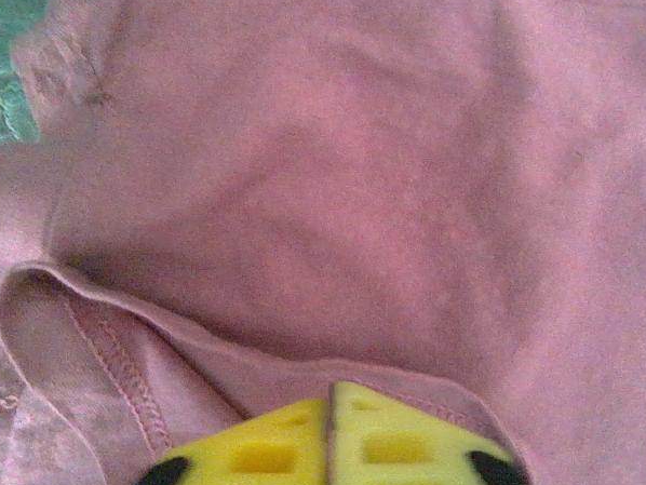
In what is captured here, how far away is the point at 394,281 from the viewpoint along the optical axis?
0.118 meters

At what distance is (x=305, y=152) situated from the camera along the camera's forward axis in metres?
0.113

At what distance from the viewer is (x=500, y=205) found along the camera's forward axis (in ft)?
0.388

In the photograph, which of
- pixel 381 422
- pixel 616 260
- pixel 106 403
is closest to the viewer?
pixel 381 422

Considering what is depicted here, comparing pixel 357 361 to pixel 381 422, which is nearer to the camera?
pixel 381 422

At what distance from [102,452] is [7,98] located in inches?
3.63

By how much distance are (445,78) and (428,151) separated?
0.065 ft

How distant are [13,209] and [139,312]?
0.045 m

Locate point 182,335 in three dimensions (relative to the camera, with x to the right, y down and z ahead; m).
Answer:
(-0.034, 0.022, 0.101)

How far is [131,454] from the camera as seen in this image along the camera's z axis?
105mm

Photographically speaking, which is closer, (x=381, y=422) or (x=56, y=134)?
(x=381, y=422)

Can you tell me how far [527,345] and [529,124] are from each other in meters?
0.063

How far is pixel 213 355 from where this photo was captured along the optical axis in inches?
4.12

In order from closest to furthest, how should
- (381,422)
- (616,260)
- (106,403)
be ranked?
1. (381,422)
2. (106,403)
3. (616,260)

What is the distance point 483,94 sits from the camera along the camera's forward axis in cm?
11.5

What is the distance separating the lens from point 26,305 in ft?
0.332

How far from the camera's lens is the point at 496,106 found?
0.116 metres

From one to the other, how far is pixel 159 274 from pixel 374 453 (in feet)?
0.248

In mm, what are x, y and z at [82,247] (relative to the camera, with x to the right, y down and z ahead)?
(-60, 1, 106)

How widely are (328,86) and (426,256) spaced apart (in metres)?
0.053

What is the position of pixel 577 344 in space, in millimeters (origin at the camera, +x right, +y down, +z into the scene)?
(75, 30, 124)

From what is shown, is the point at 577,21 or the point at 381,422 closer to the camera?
the point at 381,422

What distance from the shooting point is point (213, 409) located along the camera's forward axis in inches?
4.14
